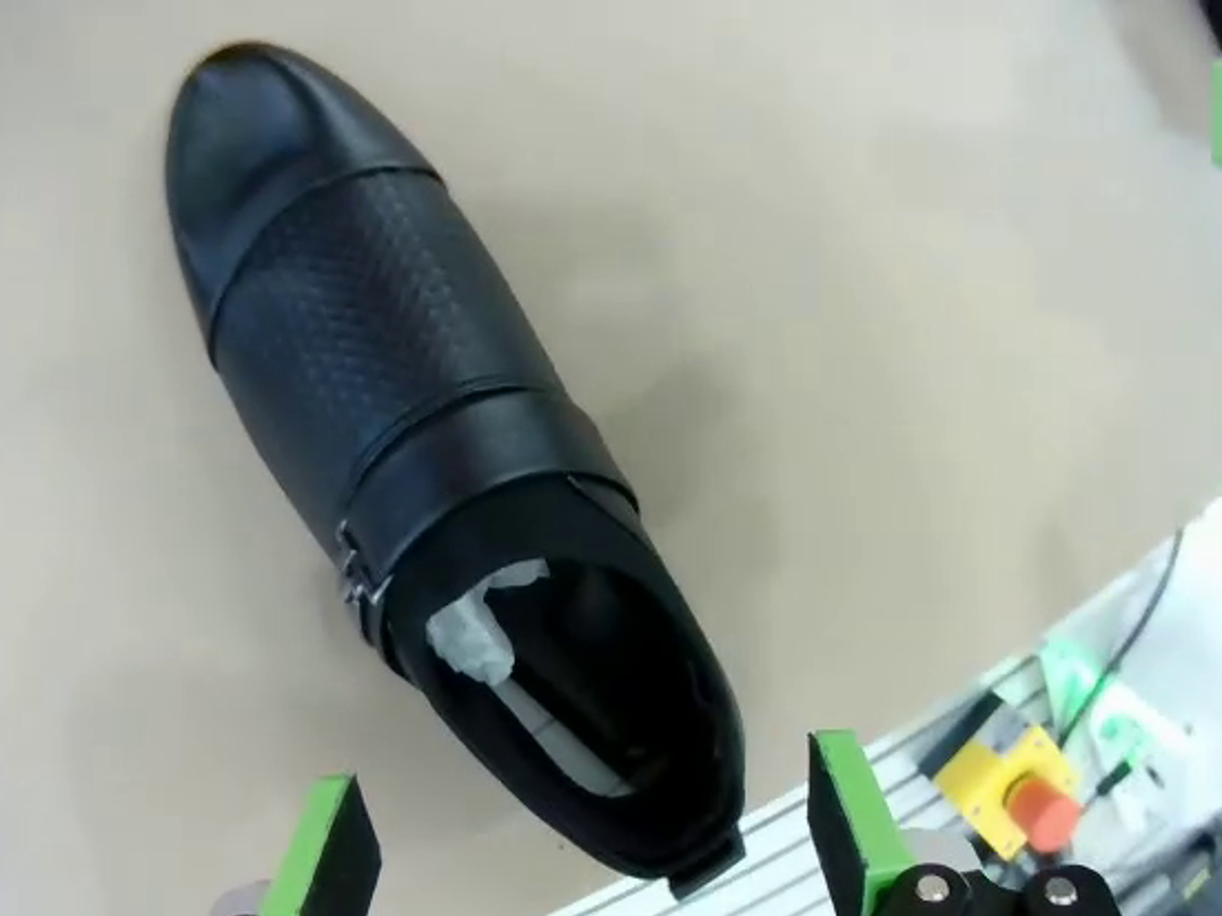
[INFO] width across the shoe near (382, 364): 0.074 meters
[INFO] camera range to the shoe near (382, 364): 0.186 meters
